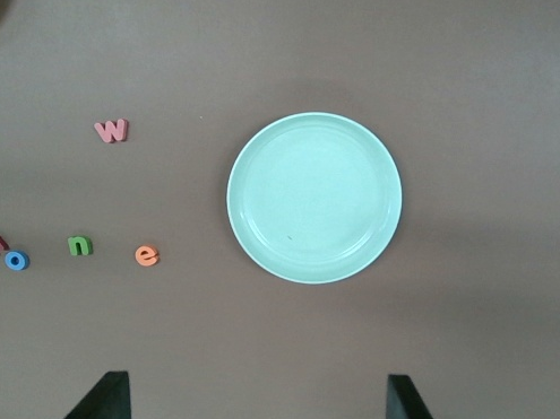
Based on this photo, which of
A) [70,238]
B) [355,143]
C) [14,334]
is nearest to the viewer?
[355,143]

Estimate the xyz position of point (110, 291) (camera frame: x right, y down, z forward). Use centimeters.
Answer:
(-21.8, 10.7, 56.4)

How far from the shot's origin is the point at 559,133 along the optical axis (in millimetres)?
491

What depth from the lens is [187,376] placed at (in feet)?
1.917

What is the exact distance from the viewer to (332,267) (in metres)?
0.526

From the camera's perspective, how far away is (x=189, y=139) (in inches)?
20.32

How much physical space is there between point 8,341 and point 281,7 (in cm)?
55.2

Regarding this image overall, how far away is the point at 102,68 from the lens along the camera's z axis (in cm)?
50.5

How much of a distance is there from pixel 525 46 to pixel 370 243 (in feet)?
0.902

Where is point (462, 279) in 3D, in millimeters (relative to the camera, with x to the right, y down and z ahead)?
(226, 87, 533)

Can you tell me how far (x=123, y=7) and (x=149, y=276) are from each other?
0.314m

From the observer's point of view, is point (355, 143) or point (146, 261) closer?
point (355, 143)

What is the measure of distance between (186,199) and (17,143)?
21.0cm

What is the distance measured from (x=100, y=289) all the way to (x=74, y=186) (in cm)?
13.5

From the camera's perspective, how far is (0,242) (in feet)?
1.801

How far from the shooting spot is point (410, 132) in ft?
1.641

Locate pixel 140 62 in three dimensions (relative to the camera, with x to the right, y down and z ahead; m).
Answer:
(-0.156, -0.165, 0.501)

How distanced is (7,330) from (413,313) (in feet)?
1.759

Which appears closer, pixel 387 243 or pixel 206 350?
pixel 387 243

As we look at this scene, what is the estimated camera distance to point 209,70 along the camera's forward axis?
49.8 centimetres

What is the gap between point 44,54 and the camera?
50.5cm

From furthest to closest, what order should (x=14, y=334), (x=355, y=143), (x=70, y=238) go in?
(x=14, y=334) → (x=70, y=238) → (x=355, y=143)

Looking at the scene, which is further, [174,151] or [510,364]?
[510,364]
